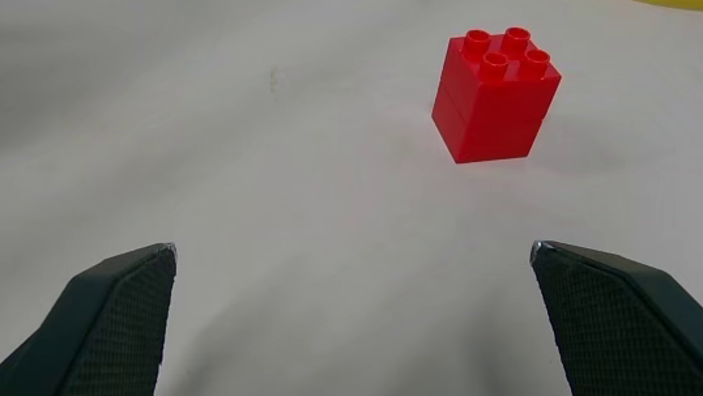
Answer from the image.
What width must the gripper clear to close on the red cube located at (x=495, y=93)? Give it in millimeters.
Approximately 39 mm.

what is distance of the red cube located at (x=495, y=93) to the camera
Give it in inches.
Approximately 6.6 in.

